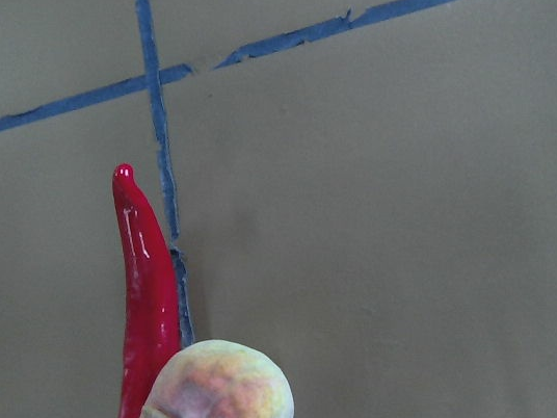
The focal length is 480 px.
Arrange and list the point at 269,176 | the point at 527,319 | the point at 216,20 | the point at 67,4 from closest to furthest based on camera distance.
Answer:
1. the point at 527,319
2. the point at 269,176
3. the point at 216,20
4. the point at 67,4

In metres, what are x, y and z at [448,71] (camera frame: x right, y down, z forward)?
(0.095, -0.077, 0.267)

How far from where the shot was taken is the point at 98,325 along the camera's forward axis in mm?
307

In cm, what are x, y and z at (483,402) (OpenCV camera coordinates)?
(10.6, 10.0, 24.3)

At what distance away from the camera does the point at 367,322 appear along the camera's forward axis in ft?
0.863

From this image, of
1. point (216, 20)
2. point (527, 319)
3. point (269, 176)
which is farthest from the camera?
point (216, 20)

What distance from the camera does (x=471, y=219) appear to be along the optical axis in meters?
0.255

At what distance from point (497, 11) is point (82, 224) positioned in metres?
0.281

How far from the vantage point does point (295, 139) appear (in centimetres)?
28.6

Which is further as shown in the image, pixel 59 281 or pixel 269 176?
pixel 59 281

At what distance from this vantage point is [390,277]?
0.263 metres

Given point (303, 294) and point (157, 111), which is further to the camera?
point (157, 111)

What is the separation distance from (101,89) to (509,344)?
293 mm

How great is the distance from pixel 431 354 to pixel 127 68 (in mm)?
259

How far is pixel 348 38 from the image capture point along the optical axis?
28.5 centimetres

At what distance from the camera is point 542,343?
0.783ft

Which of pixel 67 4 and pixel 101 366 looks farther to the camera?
pixel 67 4

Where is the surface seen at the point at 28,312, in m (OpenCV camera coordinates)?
(-0.165, 0.068, 0.322)

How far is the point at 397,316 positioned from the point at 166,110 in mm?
190

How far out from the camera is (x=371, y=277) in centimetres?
26.5

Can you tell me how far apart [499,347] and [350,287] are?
0.083 metres

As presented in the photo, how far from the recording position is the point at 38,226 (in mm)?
328

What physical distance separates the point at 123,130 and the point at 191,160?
0.176ft
